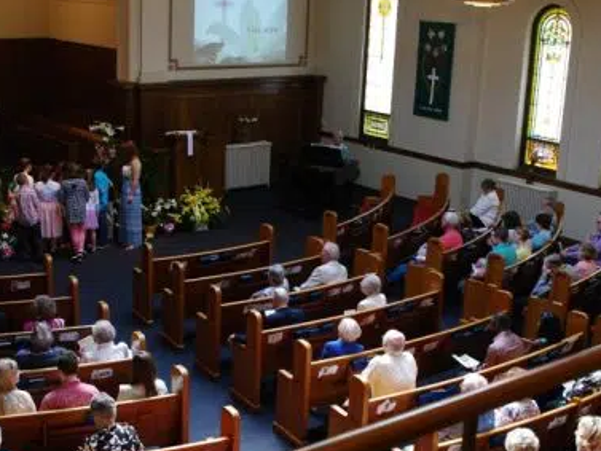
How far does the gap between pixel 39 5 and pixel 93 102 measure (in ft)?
7.18

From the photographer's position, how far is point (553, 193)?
12.6 metres

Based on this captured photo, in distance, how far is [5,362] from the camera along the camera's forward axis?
19.0 feet

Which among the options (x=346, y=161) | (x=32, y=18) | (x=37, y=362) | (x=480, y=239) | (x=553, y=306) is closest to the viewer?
(x=37, y=362)

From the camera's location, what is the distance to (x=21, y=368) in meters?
6.78

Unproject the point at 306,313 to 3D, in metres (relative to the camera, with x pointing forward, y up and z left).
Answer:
(8.40, -0.73, -0.05)

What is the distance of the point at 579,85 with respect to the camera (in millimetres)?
12545

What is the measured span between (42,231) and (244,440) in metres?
4.94

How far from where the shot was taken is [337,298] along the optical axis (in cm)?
857

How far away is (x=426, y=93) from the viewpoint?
14.3 metres

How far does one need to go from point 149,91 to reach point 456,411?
12631 millimetres

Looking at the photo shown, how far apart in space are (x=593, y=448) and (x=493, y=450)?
60cm

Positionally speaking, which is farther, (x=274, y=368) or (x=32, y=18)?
(x=32, y=18)

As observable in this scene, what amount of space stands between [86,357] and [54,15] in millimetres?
11026

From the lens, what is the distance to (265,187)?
15.4m

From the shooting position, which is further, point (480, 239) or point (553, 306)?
point (480, 239)

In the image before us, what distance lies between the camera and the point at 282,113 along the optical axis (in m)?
15.6

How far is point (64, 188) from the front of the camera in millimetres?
11061

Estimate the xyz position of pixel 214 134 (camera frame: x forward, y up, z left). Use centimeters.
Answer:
(1476, 134, 127)

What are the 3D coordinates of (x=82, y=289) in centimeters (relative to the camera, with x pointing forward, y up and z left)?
(1043, -66, 227)

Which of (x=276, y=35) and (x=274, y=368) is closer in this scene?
(x=274, y=368)

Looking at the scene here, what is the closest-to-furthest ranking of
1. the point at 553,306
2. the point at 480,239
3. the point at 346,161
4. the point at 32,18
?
1. the point at 553,306
2. the point at 480,239
3. the point at 346,161
4. the point at 32,18

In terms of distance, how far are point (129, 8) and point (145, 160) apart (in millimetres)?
2261
